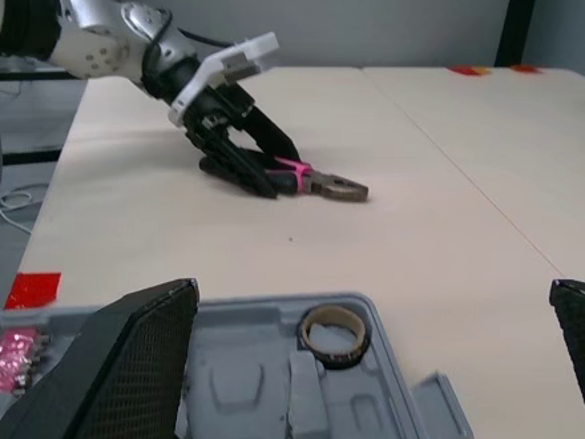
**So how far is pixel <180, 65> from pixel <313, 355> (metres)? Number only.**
0.293

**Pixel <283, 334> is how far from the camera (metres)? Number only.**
0.309

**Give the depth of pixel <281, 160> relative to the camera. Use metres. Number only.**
0.481

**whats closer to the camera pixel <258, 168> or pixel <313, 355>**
pixel <313, 355>

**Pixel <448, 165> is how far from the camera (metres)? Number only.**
0.526

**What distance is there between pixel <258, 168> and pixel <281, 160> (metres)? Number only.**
0.034

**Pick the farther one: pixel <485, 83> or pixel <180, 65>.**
pixel <485, 83>

